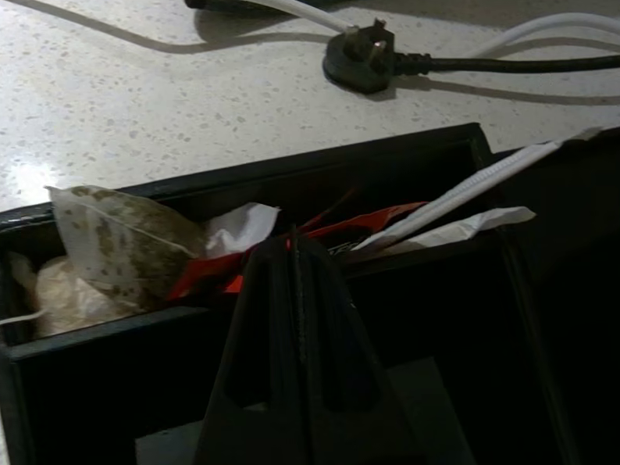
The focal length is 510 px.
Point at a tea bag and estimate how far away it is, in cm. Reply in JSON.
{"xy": [133, 241], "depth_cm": 13.7}
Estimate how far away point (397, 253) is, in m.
0.16
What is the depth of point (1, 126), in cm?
26.5
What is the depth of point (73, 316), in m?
0.15
